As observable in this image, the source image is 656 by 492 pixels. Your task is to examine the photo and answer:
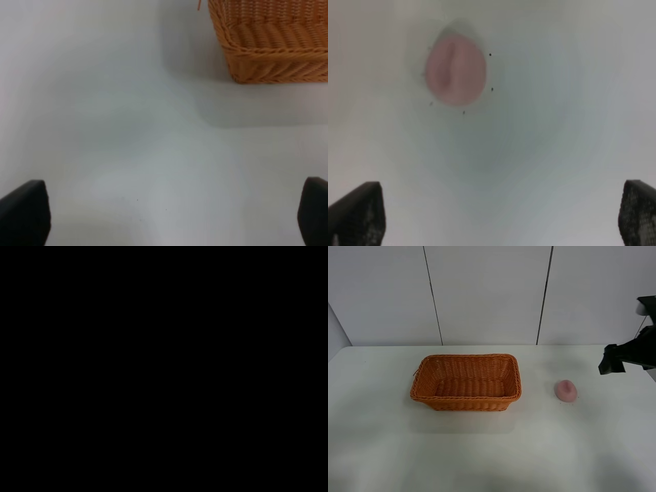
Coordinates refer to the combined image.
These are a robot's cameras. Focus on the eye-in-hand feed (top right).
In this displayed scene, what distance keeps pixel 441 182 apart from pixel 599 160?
16.1cm

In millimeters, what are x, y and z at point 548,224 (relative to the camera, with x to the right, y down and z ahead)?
(57, 98, 307)

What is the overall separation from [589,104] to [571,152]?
5.3 centimetres

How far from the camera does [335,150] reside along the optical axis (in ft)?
1.027

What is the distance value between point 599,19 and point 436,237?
28.1cm

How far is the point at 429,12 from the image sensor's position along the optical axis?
33.4cm

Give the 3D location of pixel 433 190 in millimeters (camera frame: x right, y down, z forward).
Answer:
(-57, 66, 309)

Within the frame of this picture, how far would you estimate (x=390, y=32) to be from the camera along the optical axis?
330 mm

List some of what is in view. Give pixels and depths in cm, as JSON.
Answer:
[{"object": "peach", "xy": [457, 69], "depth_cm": 32.1}]

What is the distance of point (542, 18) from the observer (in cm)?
33.5

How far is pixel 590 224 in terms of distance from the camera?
12.11 inches

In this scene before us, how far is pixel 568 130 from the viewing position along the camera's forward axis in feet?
1.045

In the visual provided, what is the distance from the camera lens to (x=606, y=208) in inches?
12.18

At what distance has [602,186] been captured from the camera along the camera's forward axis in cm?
31.2

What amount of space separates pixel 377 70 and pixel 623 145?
0.265 m
